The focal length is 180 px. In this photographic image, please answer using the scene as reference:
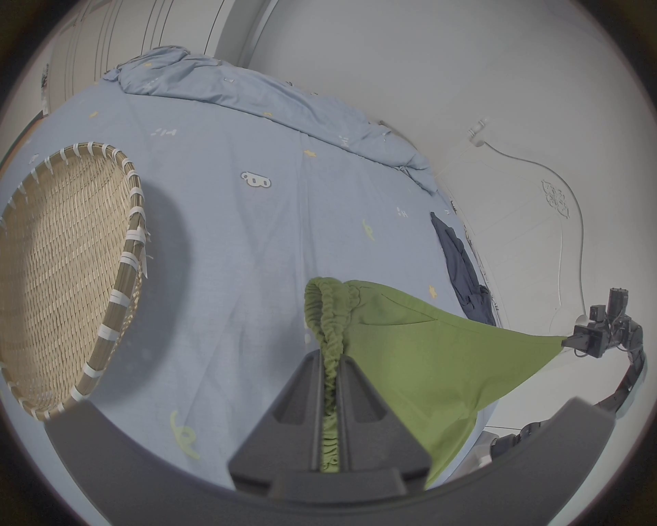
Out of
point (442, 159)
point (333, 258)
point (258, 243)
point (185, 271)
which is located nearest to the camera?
point (185, 271)

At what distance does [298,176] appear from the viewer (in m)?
0.32

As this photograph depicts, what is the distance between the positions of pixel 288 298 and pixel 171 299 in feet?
0.43

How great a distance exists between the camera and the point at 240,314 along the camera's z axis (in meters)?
0.17

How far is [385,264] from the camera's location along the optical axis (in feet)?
1.11

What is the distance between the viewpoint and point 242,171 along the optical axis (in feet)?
0.85

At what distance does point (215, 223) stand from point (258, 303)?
11.8 centimetres

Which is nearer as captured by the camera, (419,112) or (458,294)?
(458,294)

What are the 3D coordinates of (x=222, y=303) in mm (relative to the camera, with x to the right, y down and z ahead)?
(-114, 43, 169)

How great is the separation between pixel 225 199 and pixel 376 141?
0.59 m

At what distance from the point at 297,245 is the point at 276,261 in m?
0.04

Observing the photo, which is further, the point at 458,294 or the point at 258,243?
the point at 458,294

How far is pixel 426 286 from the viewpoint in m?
0.38

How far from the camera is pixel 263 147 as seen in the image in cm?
31.2

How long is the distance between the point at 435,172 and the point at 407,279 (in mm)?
1203

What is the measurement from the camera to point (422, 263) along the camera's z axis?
423mm

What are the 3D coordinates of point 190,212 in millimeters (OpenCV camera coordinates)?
(-179, -65, 188)

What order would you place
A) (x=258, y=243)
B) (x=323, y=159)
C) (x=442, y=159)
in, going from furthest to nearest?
1. (x=442, y=159)
2. (x=323, y=159)
3. (x=258, y=243)

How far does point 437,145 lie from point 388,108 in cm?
50.0

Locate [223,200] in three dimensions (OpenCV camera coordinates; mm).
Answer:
(-149, -88, 220)

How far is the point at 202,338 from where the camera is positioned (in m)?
0.14

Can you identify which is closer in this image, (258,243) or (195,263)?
(195,263)

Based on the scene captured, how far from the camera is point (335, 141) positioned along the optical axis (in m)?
0.47
